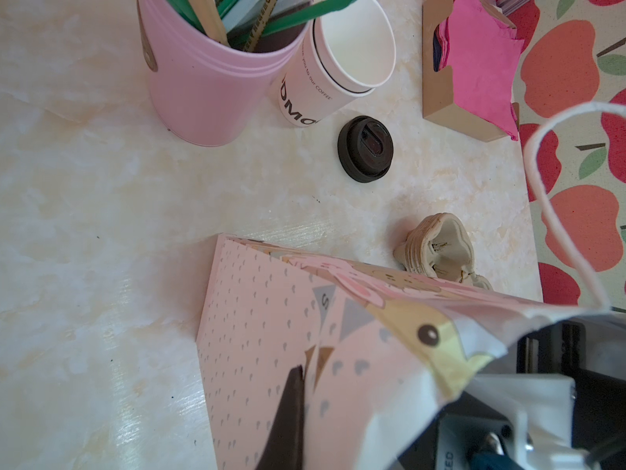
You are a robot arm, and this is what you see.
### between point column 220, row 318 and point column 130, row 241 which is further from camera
point column 130, row 241

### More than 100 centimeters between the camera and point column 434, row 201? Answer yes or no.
no

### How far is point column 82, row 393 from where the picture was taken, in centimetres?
roughly 22.8 centimeters

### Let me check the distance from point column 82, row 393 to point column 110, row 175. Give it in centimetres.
roughly 18.7 centimeters

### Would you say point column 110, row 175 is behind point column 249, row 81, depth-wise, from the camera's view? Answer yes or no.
yes

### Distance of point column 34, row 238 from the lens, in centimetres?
roughly 21.6 centimeters

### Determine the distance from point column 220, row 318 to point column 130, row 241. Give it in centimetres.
roughly 12.3 centimeters

